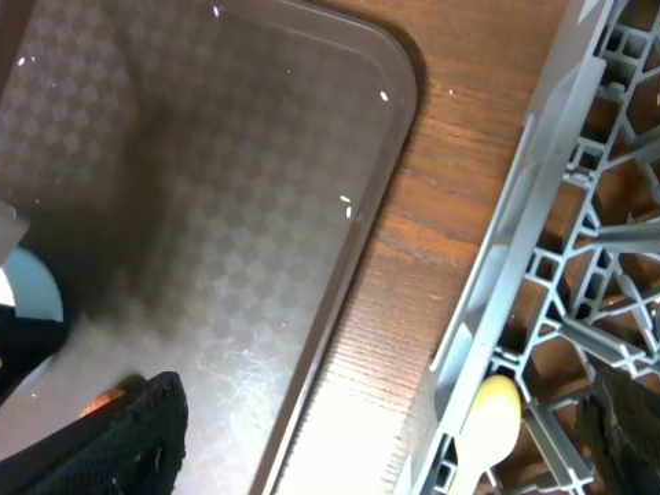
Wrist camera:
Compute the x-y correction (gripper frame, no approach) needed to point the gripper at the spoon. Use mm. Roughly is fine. Right by 60 millimetres, then down by 119 millimetres
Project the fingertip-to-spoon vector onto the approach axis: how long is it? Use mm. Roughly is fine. 105 millimetres
